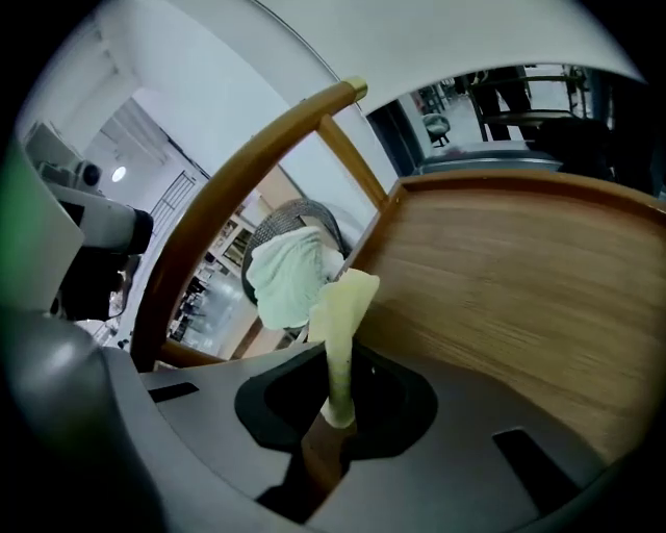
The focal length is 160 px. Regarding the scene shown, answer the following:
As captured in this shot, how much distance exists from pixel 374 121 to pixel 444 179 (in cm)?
55.5

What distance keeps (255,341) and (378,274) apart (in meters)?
1.50

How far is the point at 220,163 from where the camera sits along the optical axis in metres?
1.10

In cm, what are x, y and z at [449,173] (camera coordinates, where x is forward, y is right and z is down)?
(12.0, 10.5, -8.8)

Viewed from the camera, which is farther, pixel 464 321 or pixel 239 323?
pixel 239 323

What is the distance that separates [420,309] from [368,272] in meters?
0.06

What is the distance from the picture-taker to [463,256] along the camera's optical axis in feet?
0.31

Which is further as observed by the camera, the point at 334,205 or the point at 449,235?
the point at 334,205

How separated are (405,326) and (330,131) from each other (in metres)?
0.17

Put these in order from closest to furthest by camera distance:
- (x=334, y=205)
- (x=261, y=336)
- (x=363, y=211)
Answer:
1. (x=363, y=211)
2. (x=334, y=205)
3. (x=261, y=336)

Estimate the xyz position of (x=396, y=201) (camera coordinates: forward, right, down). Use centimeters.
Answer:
(15.9, 6.3, -7.0)

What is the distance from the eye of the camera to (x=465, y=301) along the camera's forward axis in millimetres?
80

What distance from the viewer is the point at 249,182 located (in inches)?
3.58

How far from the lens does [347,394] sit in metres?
0.09

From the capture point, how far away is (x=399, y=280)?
4.66 inches

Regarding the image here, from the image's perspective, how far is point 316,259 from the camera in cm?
50.7

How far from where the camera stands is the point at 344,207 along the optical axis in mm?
624

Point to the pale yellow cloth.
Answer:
(341, 313)
